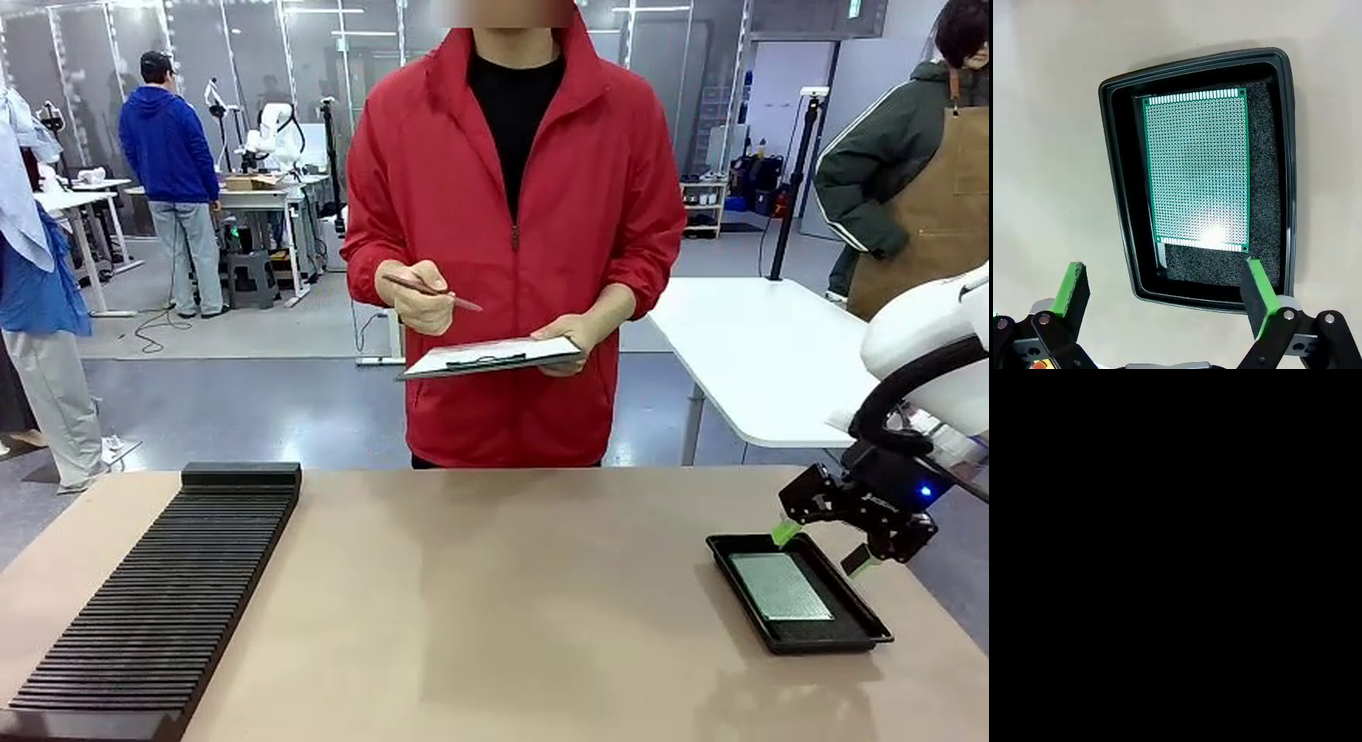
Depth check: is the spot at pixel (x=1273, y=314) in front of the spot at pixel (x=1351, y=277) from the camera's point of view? Yes.
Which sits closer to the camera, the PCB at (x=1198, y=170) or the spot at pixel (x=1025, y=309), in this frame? The PCB at (x=1198, y=170).
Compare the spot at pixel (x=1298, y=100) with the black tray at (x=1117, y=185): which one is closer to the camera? The spot at pixel (x=1298, y=100).
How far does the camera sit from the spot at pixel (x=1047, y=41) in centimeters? 24.3 cm.
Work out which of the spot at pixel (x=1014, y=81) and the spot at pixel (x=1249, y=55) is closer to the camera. The spot at pixel (x=1249, y=55).
